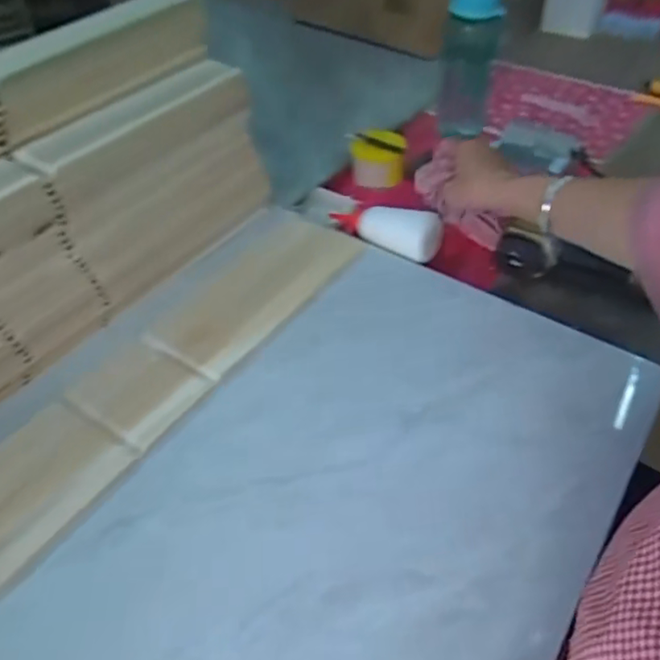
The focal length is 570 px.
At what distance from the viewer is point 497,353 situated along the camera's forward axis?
605 mm

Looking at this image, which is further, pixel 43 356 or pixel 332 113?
pixel 332 113

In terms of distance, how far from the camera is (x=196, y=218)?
692 mm

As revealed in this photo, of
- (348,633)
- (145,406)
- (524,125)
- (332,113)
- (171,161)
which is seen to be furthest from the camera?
(332,113)

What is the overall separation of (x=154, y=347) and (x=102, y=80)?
0.283m

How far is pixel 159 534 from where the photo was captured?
474 mm

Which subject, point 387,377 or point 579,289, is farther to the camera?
point 579,289

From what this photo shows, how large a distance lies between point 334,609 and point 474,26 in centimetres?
78.1

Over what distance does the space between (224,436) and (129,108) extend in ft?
1.163

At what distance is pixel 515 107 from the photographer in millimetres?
1028

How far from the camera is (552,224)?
56.7 cm

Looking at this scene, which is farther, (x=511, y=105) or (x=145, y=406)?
(x=511, y=105)

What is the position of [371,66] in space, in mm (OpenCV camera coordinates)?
(85, -542, 1182)

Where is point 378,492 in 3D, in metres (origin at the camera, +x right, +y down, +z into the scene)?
(0.043, 0.143, 0.503)

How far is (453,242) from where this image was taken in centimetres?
74.3

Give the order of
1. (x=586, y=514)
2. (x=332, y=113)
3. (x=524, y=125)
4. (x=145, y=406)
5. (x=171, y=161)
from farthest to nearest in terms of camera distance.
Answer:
(x=332, y=113) → (x=524, y=125) → (x=171, y=161) → (x=145, y=406) → (x=586, y=514)

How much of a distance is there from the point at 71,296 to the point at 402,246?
390mm

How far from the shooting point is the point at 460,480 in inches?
19.95

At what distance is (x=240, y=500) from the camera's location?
49.7 centimetres

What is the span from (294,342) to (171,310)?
0.141 m

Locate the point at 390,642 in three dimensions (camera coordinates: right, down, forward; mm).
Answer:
(44, 228, 419)

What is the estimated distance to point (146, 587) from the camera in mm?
444

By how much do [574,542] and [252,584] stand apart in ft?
0.852
